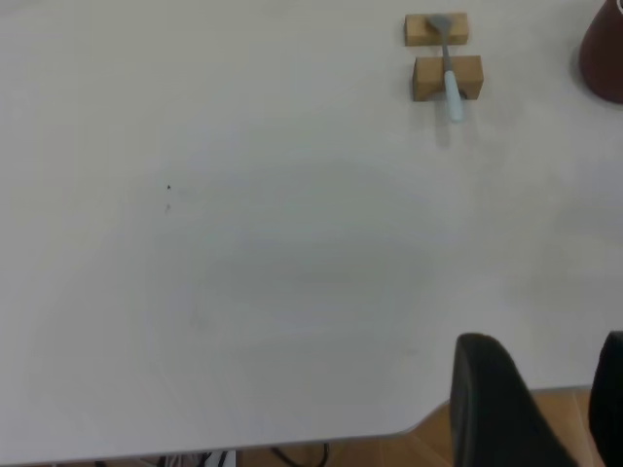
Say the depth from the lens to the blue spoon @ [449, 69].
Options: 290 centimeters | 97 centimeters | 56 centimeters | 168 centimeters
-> 56 centimeters
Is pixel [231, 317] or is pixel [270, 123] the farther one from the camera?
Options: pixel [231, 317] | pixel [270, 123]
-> pixel [270, 123]
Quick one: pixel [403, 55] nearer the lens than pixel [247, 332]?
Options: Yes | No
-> No
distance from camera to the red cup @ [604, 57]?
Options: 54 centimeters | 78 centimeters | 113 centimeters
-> 54 centimeters
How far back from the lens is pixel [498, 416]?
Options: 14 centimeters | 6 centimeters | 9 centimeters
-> 9 centimeters
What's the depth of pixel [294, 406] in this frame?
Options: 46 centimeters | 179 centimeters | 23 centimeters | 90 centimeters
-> 46 centimeters
